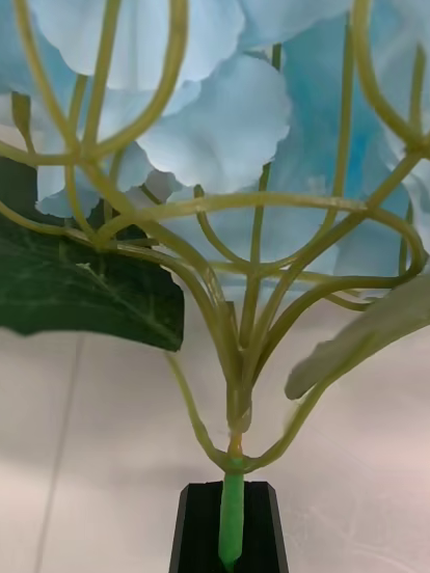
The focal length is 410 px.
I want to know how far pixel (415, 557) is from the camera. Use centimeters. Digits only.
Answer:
11.4
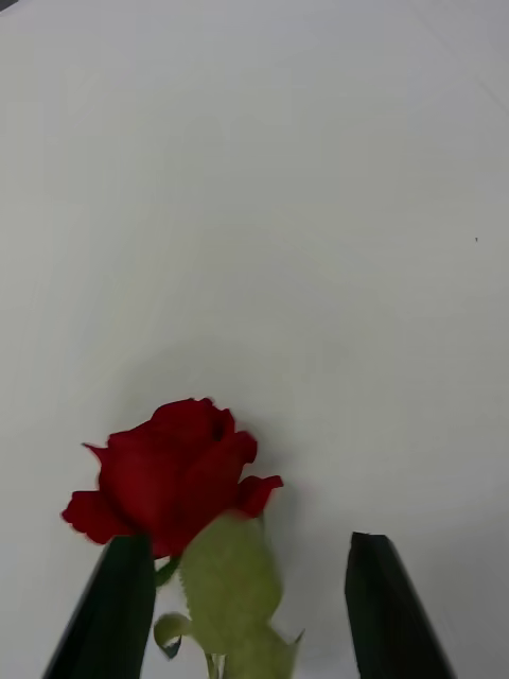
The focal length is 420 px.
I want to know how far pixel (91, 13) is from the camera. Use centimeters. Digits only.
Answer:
28.4
